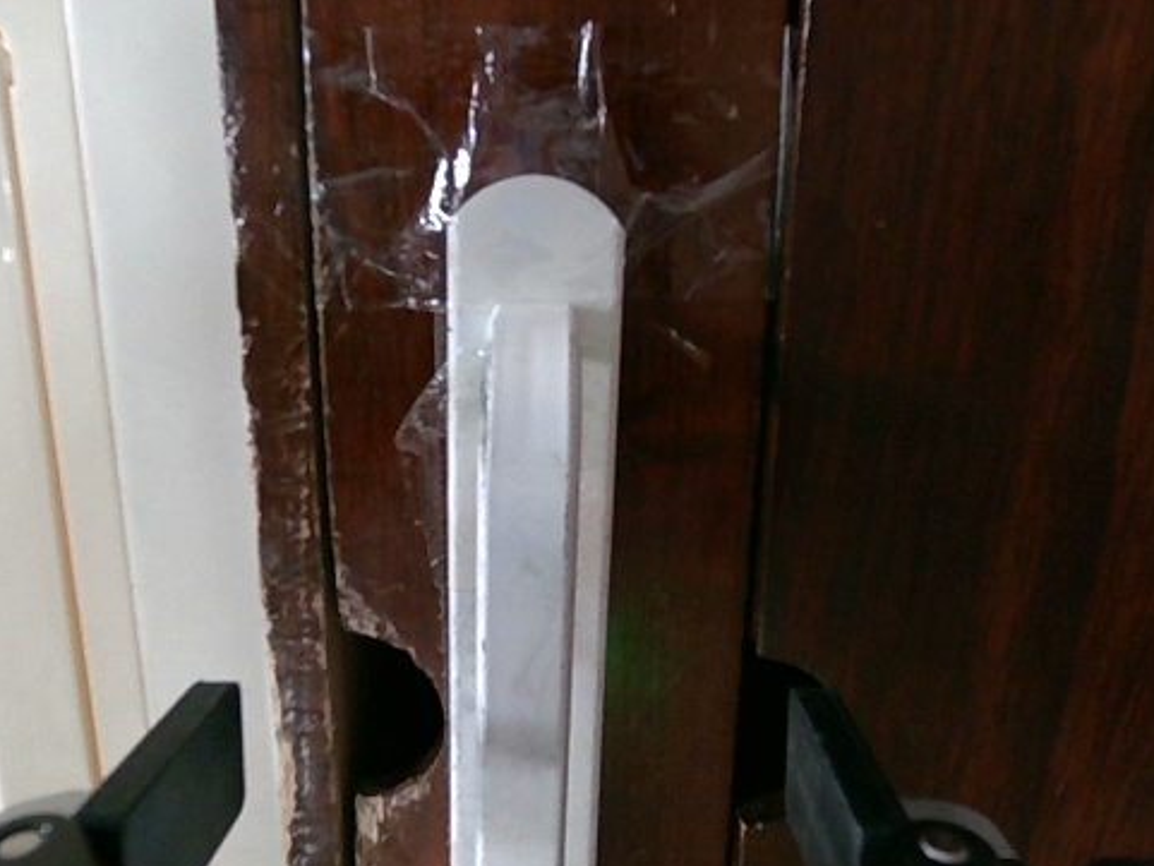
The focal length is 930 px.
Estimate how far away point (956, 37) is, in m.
0.15
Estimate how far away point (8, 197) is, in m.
0.17
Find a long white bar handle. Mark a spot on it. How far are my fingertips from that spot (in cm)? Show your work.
Where the fingertips would meet: pixel (507, 655), depth: about 16.3 cm
Long white bar handle: pixel (526, 562), depth: about 13.9 cm
Ahead = object depth - fingertip depth = 13.9 - 16.3 = -2.4 cm
Right of the fingertips: about 0.5 cm
Down from the fingertips: about -2.2 cm
Distance = sqrt(ahead^2 + right^2 + down^2) = sqrt((-2.4)^2 + 0.5^2 + (-2.2)^2) = 3.3 cm
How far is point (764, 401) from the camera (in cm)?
17.0
